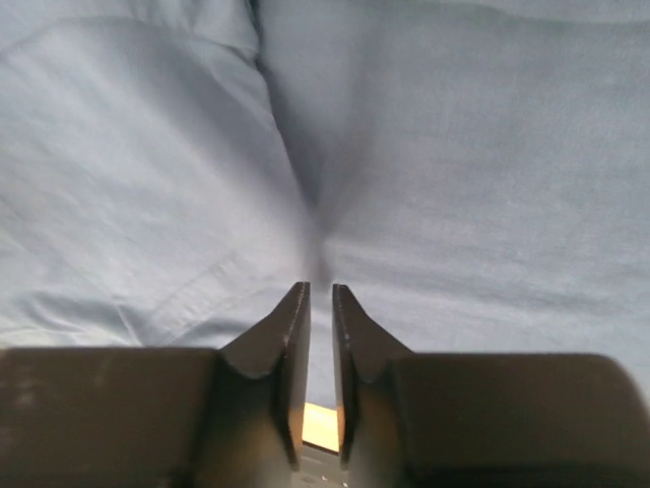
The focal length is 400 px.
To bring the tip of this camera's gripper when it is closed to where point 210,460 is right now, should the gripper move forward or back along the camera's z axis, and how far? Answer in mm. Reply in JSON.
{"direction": "back", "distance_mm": 105}

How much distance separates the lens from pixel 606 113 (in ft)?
0.494

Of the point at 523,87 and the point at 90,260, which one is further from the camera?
the point at 90,260

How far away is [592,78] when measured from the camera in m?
0.146

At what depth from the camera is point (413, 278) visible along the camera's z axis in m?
0.208

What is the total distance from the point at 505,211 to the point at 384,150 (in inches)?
2.42

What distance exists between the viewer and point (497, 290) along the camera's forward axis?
0.201m

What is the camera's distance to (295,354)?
0.105 m

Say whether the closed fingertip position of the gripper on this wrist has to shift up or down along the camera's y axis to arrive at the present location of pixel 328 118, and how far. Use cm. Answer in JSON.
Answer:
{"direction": "up", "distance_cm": 7.3}

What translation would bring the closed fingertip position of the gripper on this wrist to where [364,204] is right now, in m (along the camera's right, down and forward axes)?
(0.021, -0.037, 0.044)

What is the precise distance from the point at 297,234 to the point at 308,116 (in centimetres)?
6.2

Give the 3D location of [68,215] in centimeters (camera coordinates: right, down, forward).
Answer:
(-15.7, -1.7, 24.0)

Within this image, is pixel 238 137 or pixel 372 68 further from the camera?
pixel 238 137

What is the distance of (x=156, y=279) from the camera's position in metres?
0.252

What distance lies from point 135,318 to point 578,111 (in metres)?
0.283

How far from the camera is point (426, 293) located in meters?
0.212

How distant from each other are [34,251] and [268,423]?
276mm

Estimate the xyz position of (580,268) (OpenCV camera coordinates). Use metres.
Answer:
(0.119, 0.012, 0.185)

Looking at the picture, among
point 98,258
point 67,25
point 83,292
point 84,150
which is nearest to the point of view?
point 67,25

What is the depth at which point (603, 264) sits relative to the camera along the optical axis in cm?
18.2

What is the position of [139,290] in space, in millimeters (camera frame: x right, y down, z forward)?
(-123, 31, 261)

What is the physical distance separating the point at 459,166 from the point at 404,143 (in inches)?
1.02

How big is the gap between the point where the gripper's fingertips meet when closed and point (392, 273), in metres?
0.071

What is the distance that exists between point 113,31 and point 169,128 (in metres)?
0.046

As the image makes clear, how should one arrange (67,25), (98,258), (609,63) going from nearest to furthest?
(609,63), (67,25), (98,258)

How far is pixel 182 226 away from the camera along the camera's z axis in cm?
22.5

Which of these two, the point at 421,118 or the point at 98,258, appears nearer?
the point at 421,118
